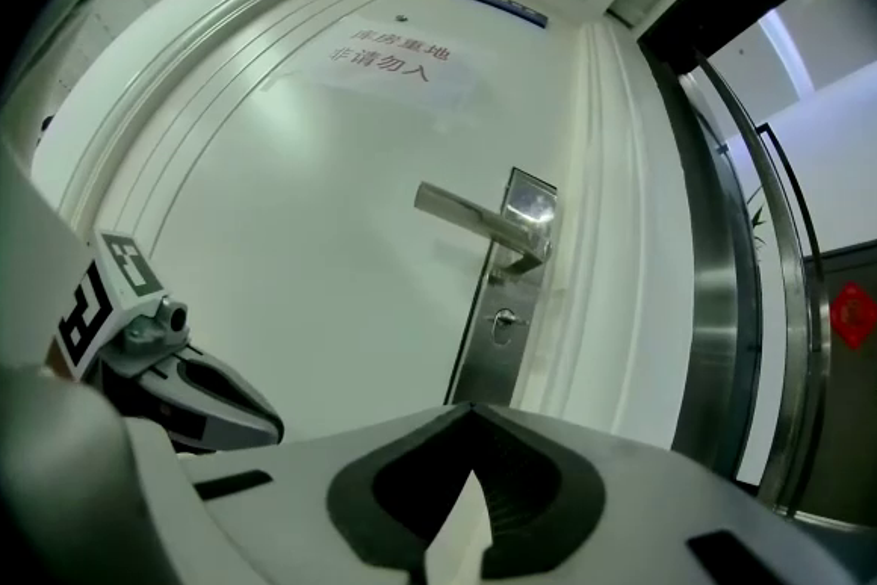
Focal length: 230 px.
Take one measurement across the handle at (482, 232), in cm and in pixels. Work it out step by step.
Physical size ~ 12.6 cm
Endpoints: (414, 198), (541, 262)
Size in pixels = sqrt((541 - 414)**2 + (262 - 198)**2) = 142 px
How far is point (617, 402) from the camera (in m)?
0.220
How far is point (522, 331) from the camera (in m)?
0.247
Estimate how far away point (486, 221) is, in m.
0.187
